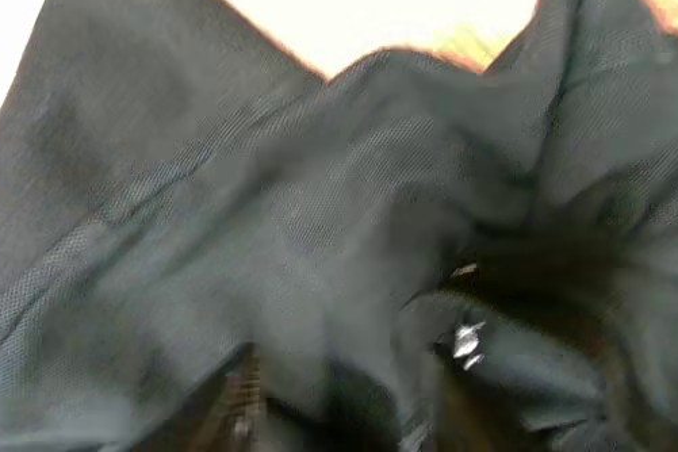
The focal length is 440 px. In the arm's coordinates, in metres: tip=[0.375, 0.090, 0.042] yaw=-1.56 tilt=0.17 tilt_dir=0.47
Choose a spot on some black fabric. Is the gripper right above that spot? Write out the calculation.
Black fabric: pixel (206, 203)
Going straight down, the gripper lands at: (354, 281)
Error right in the image: about -0.041 m
Error up in the image: about 0.025 m
Image right, in the arm's axes = (cos(yaw), sin(yaw)) = (cos(-1.56), sin(-1.56)) = (0.011, -1.000)
Image up, in the arm's axes = (-sin(yaw), cos(yaw)) = (1.000, 0.011)
Move = error right * image right + error up * image up = -0.041 * (0.011, -1.000) + 0.025 * (1.000, 0.011) = (0.025, 0.041) m
New position = tip + move = (0.375, 0.090) + (0.025, 0.041) = (0.400, 0.131) m
Distance to move = sqrt(0.025^2 + 0.041^2) = 0.048 m
Lined up (within 0.02 m)? 0.048 >= 0.02, so no
